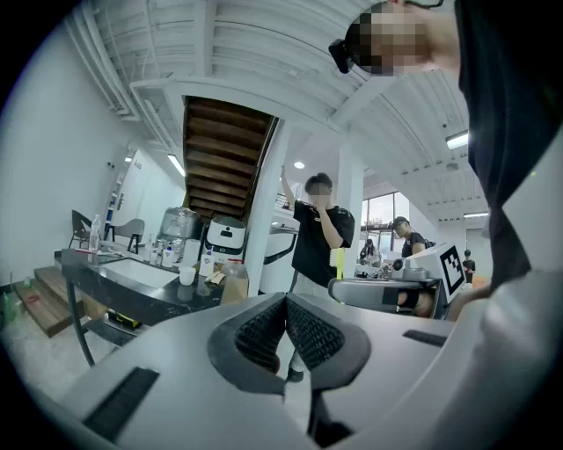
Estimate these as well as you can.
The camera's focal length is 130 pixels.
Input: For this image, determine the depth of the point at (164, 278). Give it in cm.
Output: About 62 cm.
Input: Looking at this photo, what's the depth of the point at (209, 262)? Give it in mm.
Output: It's roughly 798 mm from the lens.
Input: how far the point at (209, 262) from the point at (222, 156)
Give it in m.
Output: About 1.91 m.
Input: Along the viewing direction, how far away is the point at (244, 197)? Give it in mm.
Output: Depth: 2523 mm.
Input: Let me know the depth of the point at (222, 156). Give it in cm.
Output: I'd estimate 198 cm.
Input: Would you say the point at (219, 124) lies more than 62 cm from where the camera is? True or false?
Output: true
